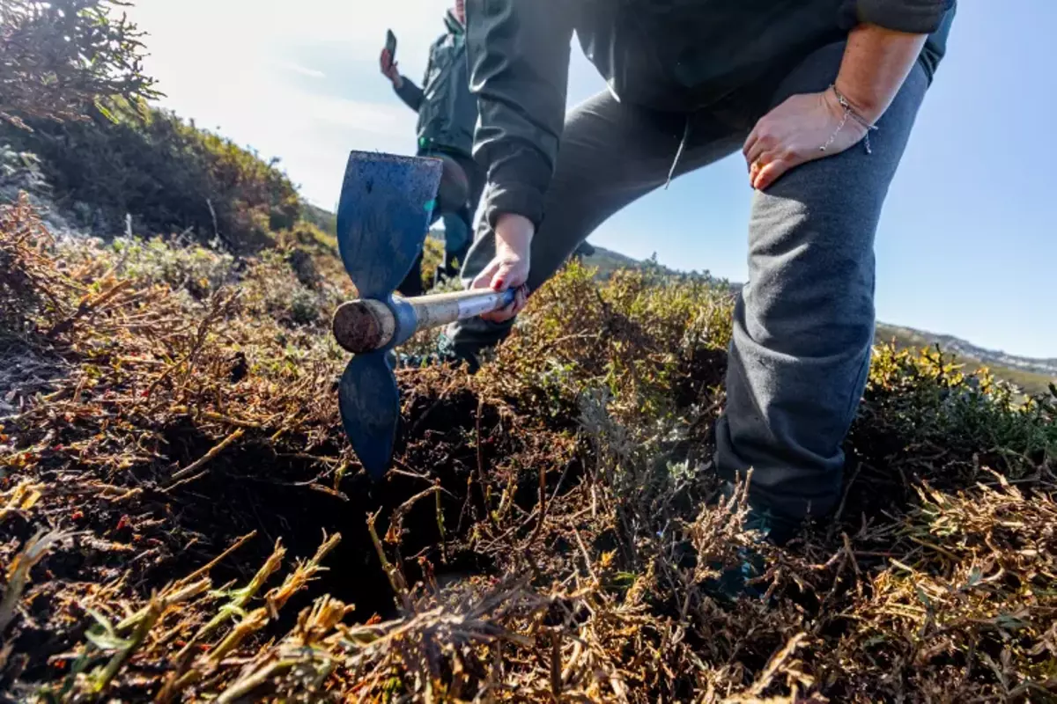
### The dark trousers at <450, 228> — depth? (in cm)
258

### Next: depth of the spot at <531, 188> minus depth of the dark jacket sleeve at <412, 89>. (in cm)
-182

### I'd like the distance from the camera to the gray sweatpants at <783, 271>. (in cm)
80

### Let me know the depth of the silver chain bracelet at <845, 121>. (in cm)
82

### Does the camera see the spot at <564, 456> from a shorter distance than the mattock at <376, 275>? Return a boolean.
false

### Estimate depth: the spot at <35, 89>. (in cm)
92

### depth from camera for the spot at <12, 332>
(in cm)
80

